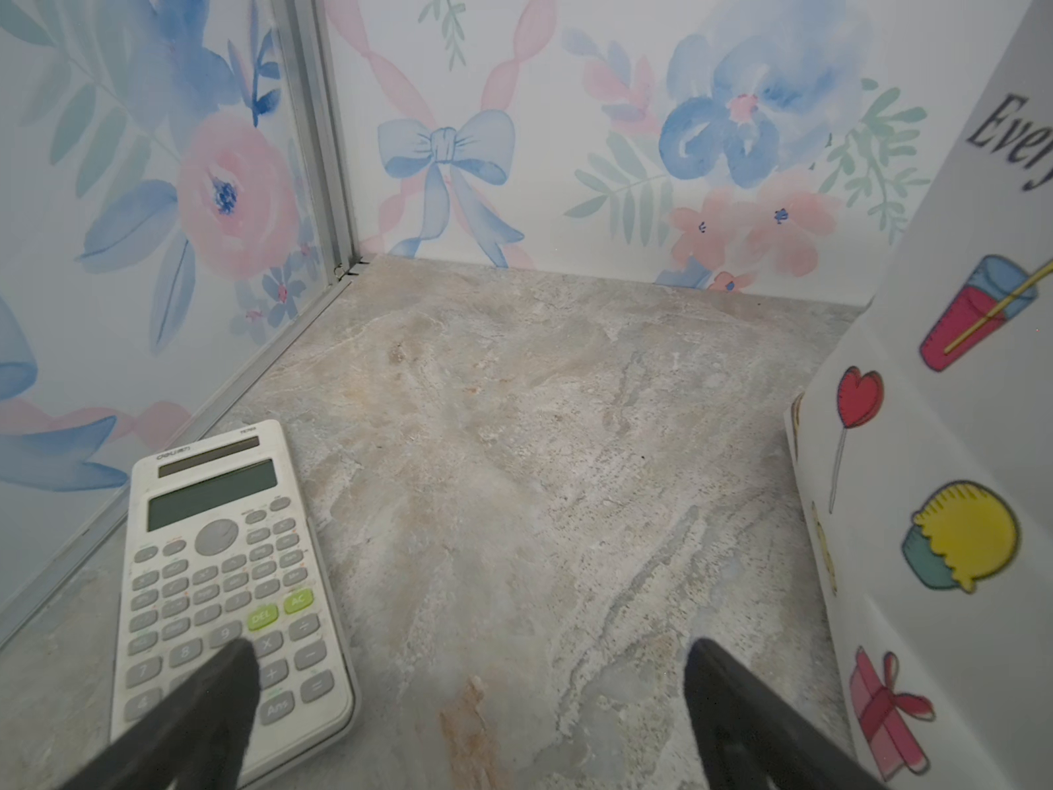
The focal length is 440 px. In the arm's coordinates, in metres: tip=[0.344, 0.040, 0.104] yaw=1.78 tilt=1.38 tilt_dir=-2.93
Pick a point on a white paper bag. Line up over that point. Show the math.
White paper bag: pixel (983, 447)
Going straight down, the gripper lands: below the image
Gap right in the image ≈ 0.137 m
Gap up in the image ≈ 0.043 m
Image right, in the arm's axes = (cos(yaw), sin(yaw)) = (cos(1.78), sin(1.78)) = (-0.208, 0.978)
Image up, in the arm's axes = (-sin(yaw), cos(yaw)) = (-0.978, -0.208)
Move = gap right * image right + gap up * image up = 0.137 * (-0.208, 0.978) + 0.043 * (-0.978, -0.208) = (-0.071, 0.125) m
Target = tip + move = (0.344, 0.040) + (-0.071, 0.125) = (0.273, 0.165) m
Length of the move = sqrt((-0.071)^2 + 0.125^2) = 0.144 m
Lined up to begin with (within 0.02 m)? 0.144 >= 0.02, so no
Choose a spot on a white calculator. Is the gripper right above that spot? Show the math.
White calculator: pixel (230, 582)
Going straight down, the gripper lands: below the image
Gap right in the image ≈ -0.106 m
Gap up in the image ≈ 0.064 m
Image right, in the arm's axes = (cos(yaw), sin(yaw)) = (cos(1.78), sin(1.78)) = (-0.208, 0.978)
Image up, in the arm's axes = (-sin(yaw), cos(yaw)) = (-0.978, -0.208)
Move = gap right * image right + gap up * image up = -0.106 * (-0.208, 0.978) + 0.064 * (-0.978, -0.208) = (-0.041, -0.117) m
Target = tip + move = (0.344, 0.040) + (-0.041, -0.117) = (0.303, -0.077) m
Length of the move = sqrt((-0.041)^2 + (-0.117)^2) = 0.124 m
Lined up (within 0.02 m)? 0.124 >= 0.02, so no
